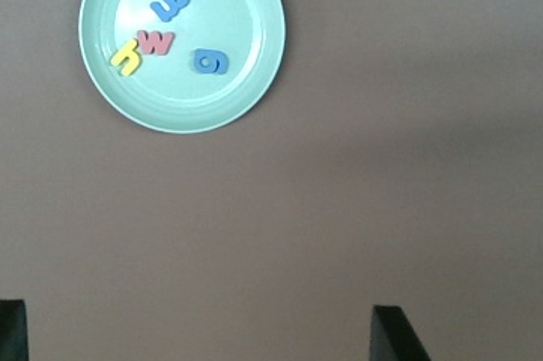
Would you need to slide right to line up with the green plate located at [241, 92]? Answer yes or no. -> Yes
move needed by the fingertips to reach the yellow hooked letter, gripper frame
Use centimetres. Answer in a sentence. -> Move the gripper 10.2 cm to the left, 8.0 cm up and 42.5 cm forward.
Along the gripper's pointing direction, how far is the fingertip plane from the green plate (centimetres)? Tell me briefly. -> Around 42.4 cm forward.
